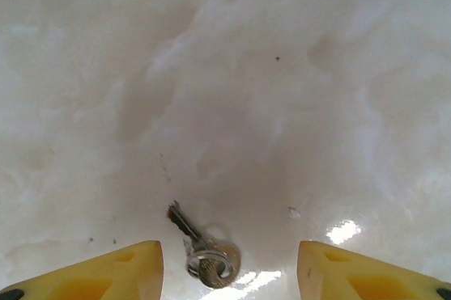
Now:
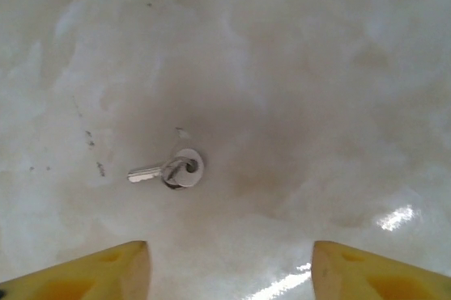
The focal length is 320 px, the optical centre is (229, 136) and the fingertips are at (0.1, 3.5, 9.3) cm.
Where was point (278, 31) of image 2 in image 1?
[415, 114]
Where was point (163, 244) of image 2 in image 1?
out of view
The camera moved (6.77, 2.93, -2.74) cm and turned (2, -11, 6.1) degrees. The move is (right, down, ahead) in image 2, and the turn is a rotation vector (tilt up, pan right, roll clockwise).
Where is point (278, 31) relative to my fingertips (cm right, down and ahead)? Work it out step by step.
Same point in image 1: (415, 114)
Lens distortion: small
Corrected for the turn = (415, 114) rotated by (-2, 11, -6.1) degrees = (504, 97)
Parallax in x = 504 − 278 = 226 px
Pixels from centre = 504 − 229 = 275 px
Depth = (focal length × move right − pixels from centre × move ahead) / parallax = (320 × 6.77 − 275 × (-2.74)) / 226 = (2166.4 − (-753.5)) / 226 = 2919.9 / 226 = 12.9 cm
Right of the camera = (x − centre x) × depth / focal length = (278 − 229) × 12.9 / 320 = 2.0 cm
Down from the camera = (y − centre y) × depth / focal length = (31 − 136) × 12.9 / 320 = -4.2 cm
From the fingertips = (right, down, depth) − fingertips = (2.0, -4.2, 12.9) − (0.1, 3.5, 9.3) = (1.9, -7.7, 3.6) cm
Would closing now pinch that exact spot? no
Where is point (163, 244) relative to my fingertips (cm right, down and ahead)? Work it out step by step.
Same point in image 1: out of view, so can't triangulate
Depth by eye ≈ 13.9 cm
Right of the camera = (x − centre x) × depth / focal length = (163 − 229) × 13.9 / 320 = -2.9 cm
Down from the camera = (y − centre y) × depth / focal length = (244 − 136) × 13.9 / 320 = 4.7 cm
From the fingertips = (right, down, depth) − fingertips = (-2.9, 4.7, 13.9) − (0.1, 3.5, 9.3) = (-3.0, 1.2, 4.6) cm
Would closing now pinch that exact spot? no
